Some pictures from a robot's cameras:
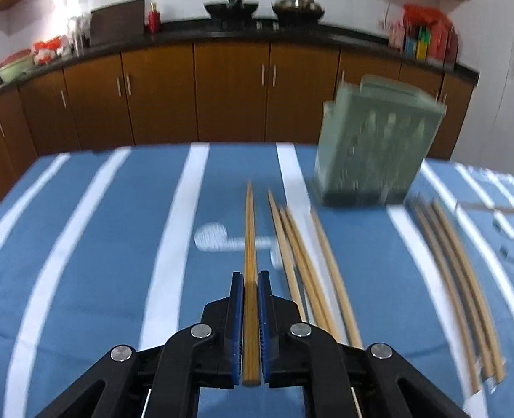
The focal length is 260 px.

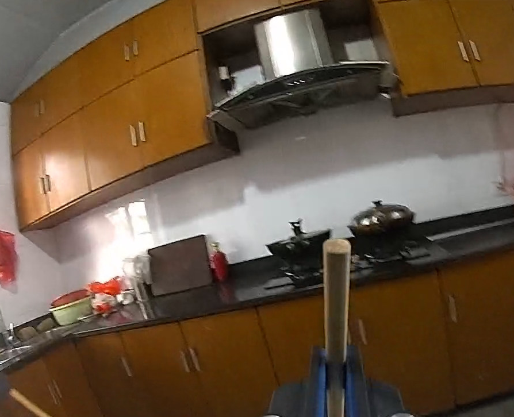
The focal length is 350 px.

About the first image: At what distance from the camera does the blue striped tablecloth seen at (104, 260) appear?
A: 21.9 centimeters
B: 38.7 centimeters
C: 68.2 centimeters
A
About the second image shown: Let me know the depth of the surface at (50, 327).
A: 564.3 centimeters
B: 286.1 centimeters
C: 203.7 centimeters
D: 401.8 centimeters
C
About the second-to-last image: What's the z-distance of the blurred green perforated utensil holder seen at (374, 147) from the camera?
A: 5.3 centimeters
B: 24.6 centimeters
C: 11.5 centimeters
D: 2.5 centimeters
B
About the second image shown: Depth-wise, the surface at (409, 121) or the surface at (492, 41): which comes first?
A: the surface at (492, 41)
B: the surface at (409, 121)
A
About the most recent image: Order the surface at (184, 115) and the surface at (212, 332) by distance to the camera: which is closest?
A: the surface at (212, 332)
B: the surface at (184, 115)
A
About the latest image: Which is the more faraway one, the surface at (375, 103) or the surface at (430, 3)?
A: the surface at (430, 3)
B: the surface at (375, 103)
B
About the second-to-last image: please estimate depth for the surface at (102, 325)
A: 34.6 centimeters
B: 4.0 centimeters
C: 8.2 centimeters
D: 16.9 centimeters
D
